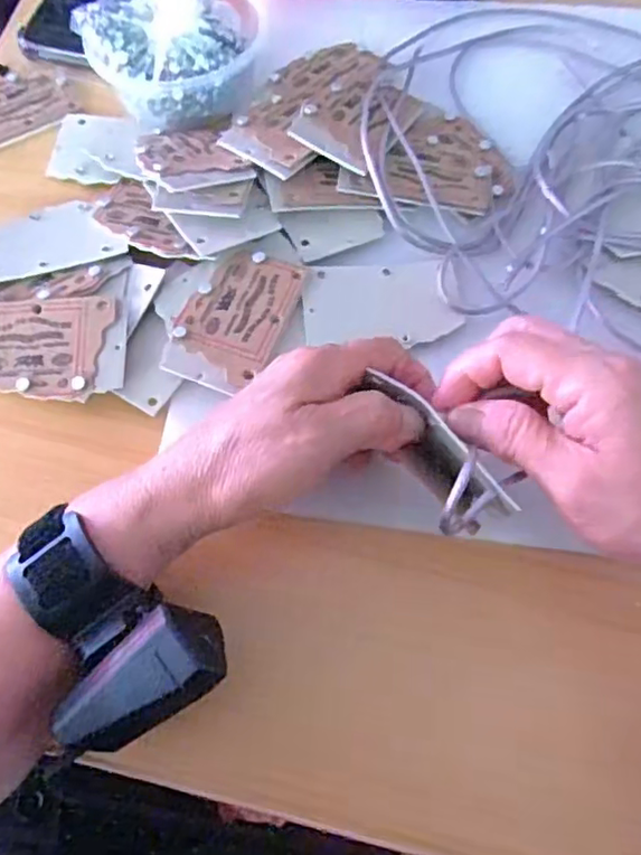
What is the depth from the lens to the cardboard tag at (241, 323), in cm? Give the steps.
Opposite edges: (256, 254), (198, 384)
Actual size parallel to the image plane ≈ 7.5 cm
Apparent size = √((256 - 198)² + (384 - 254)²) = 142 px
Focal length ≈ 670 px
Depth = focal length × actual size / apparent size = 670 × 7.5 / 142 = 35.4 cm
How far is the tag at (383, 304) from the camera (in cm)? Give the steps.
Opposite edges: (303, 326), (463, 317)
Actual size parallel to the image plane ≈ 8.6 cm
Apparent size = √((463 - 303)² + (326 - 317)²) = 160 px
Depth = focal length × actual size / apparent size = 670 × 8.6 / 160 = 36.0 cm
